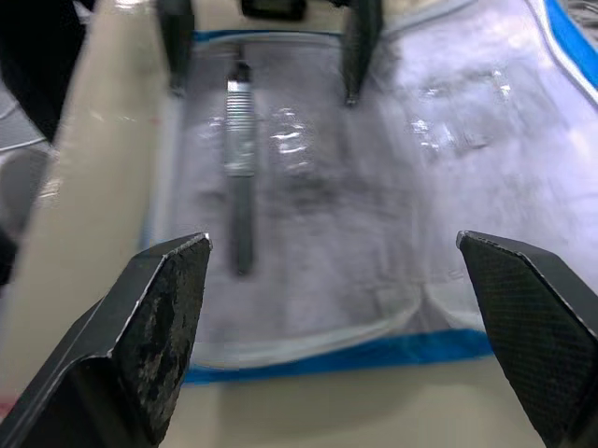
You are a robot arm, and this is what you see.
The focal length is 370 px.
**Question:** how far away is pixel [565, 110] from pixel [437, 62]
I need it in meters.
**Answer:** 0.055 meters.

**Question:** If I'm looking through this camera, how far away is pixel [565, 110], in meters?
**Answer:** 0.145 meters.

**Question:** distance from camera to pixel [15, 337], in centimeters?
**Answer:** 11.0 centimeters.

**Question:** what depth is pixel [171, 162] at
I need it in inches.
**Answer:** 5.4 inches.

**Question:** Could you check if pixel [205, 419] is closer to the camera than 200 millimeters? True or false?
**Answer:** True.

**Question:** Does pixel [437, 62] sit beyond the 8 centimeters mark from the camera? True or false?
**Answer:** True.

